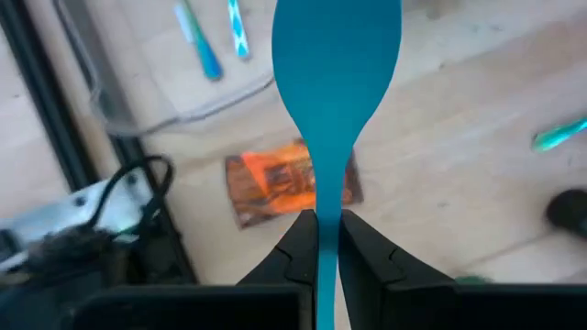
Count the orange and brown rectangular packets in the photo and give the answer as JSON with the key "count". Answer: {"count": 1}
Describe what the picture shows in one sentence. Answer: A dark gripper holds a teal utensil with a wide rounded end above a pale wooden surface, with an orange and brown packet, a cable and some blurry teal and green items in the background.
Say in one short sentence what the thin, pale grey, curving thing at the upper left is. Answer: It looks like a cable.
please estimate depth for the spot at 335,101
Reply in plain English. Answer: The image puts the spot at 335,101 at a depth of 3.3 inches.
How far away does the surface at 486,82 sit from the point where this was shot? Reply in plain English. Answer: Seen from the camera, the surface at 486,82 lies at a depth of 11.2 inches.
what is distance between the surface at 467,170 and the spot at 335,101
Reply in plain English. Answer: The straight-line distance between the surface at 467,170 and the spot at 335,101 is 10.1 inches.
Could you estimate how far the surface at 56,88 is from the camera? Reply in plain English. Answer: From the lens, the surface at 56,88 is about 11.0 inches away.
